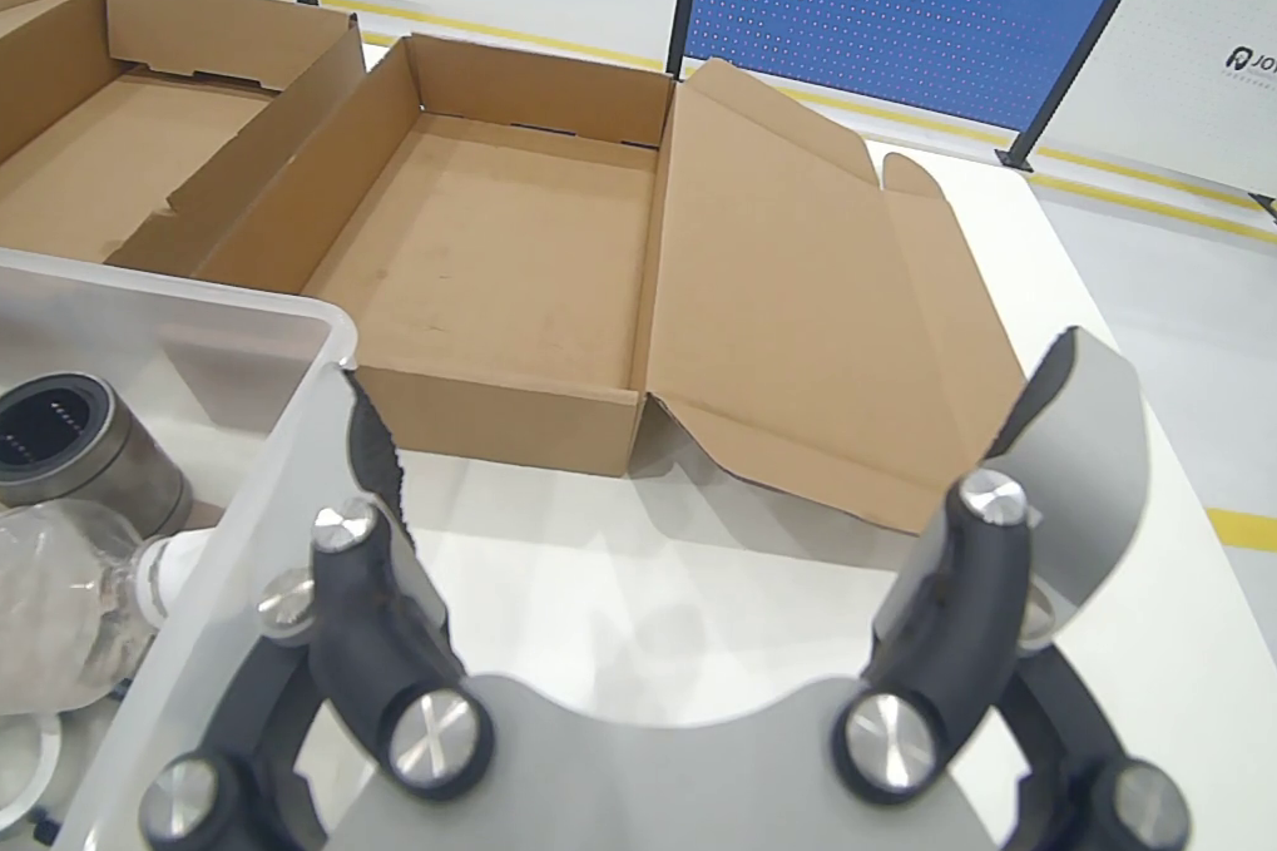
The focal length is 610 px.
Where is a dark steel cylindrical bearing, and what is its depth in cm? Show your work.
Location: (54, 438)
Endpoints: (74, 496), (101, 380)
Size in pixels = sqrt((101 - 74)^2 + (496 - 380)^2) = 119 px
Real size: about 4.3 cm
Distance = focal length * real size / size in pixels = 610 * 4.3 / 119 = 22.0 cm
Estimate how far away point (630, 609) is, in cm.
26.6
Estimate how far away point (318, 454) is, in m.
0.094
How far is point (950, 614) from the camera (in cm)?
6.7
